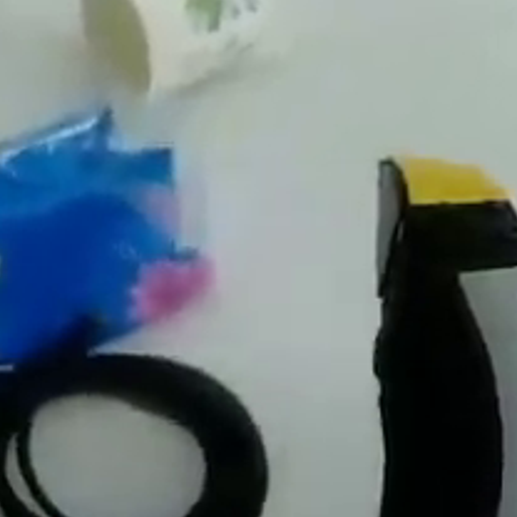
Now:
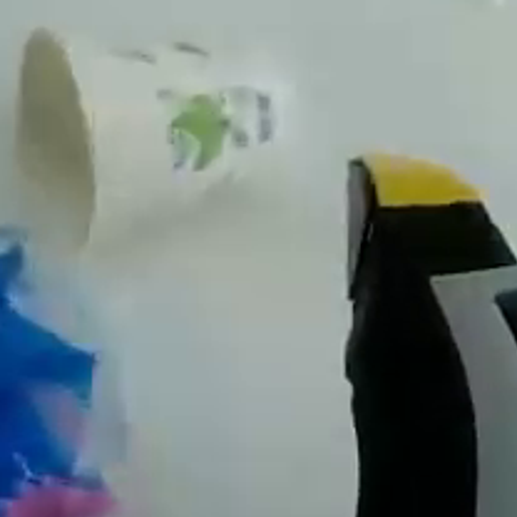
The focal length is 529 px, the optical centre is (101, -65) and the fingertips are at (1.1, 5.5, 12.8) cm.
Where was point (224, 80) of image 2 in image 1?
out of view
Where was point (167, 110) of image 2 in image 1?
out of view
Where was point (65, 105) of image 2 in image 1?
[121, 4]
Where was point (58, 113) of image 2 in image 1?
[117, 12]
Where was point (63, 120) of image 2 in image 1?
[121, 15]
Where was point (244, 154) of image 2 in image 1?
[242, 21]
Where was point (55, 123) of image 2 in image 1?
[117, 19]
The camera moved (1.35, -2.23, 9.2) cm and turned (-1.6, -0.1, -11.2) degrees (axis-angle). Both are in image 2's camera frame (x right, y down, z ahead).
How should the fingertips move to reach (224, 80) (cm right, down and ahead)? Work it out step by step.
Same point in image 1: out of view, so can't triangulate
Depth ≈ 15.6 cm
Right of the camera ≈ 3.8 cm
Down from the camera ≈ 4.5 cm
From the fingertips = (right, down, depth) - fingertips = (3.8, 4.5, 15.6) - (1.1, 5.5, 12.8) = (2.7, -1.0, 2.8) cm
Between the fingers? no
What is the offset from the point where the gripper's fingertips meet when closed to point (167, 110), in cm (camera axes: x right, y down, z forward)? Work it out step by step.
Same point in image 1: out of view, so can't triangulate
Depth ≈ 13.9 cm
Right of the camera ≈ 1.8 cm
Down from the camera ≈ 4.8 cm
From the fingertips = (right, down, depth) - fingertips = (1.8, 4.8, 13.9) - (1.1, 5.5, 12.8) = (0.7, -0.7, 1.1) cm
Between the fingers? maybe
